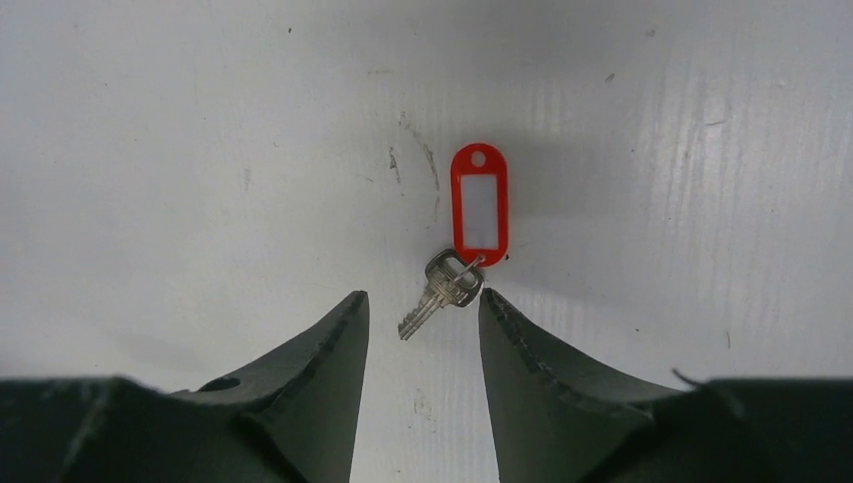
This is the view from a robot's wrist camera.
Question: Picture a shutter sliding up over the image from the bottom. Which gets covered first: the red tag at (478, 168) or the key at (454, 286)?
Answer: the key

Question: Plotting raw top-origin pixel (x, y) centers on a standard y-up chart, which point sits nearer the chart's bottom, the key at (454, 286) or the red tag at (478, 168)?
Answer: the red tag

